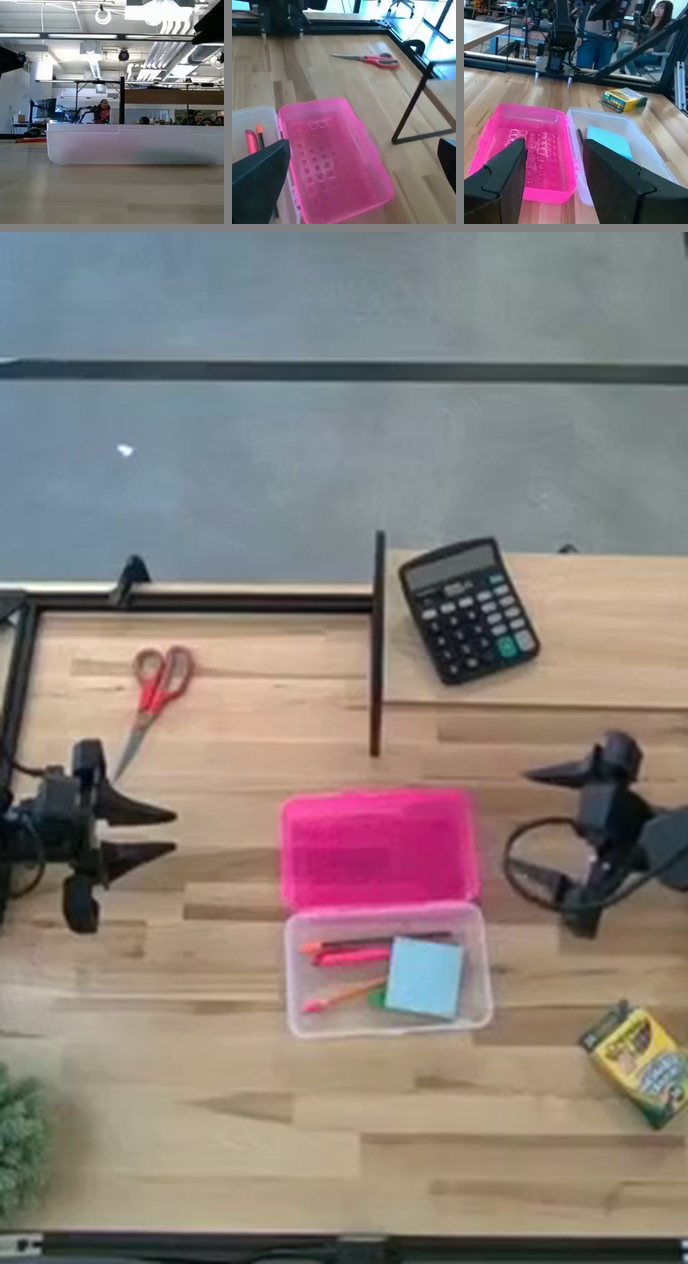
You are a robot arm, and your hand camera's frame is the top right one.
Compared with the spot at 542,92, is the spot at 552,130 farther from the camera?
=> No.
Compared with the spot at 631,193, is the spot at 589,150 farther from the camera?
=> Yes.
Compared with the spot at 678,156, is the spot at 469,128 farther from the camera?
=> No.
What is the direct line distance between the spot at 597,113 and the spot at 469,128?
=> Somewhere around 24.6 centimeters.
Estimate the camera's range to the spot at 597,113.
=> About 44.9 centimeters from the camera.
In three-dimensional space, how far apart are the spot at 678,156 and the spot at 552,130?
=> 23.8 centimeters
